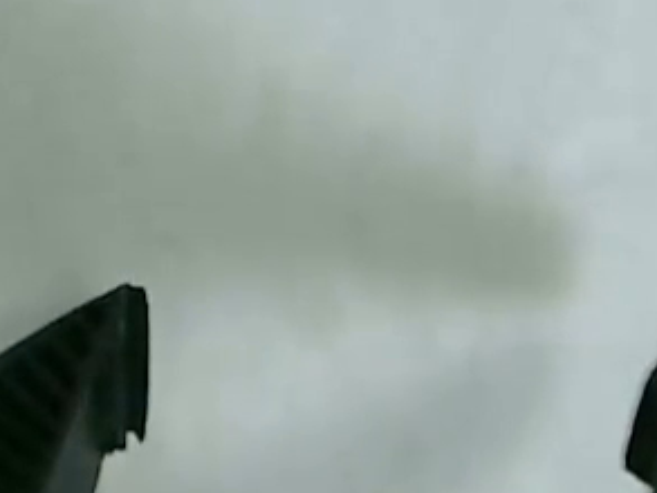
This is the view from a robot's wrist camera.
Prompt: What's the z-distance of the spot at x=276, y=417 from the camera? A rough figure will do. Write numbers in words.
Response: Fifteen centimetres.

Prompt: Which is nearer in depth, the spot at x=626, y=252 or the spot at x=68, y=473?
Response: The spot at x=68, y=473.

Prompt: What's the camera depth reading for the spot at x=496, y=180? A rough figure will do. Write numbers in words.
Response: Fourteen centimetres.

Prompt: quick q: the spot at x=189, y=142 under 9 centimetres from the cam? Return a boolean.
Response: False

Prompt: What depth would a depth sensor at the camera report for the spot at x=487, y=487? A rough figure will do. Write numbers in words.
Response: Sixteen centimetres.

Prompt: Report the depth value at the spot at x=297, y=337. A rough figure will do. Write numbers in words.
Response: Fourteen centimetres.

